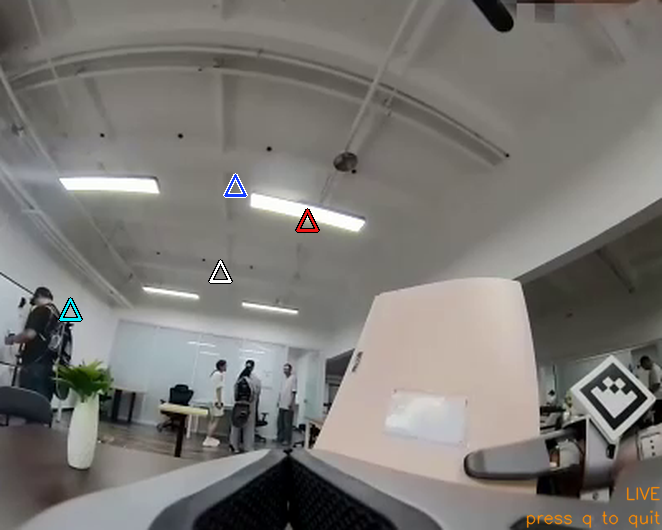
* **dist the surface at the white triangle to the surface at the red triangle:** 2.58 meters
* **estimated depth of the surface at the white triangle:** 5.28 meters
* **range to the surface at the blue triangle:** 3.37 meters
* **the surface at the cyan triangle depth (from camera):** 3.02 meters
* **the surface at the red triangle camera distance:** 4.02 meters
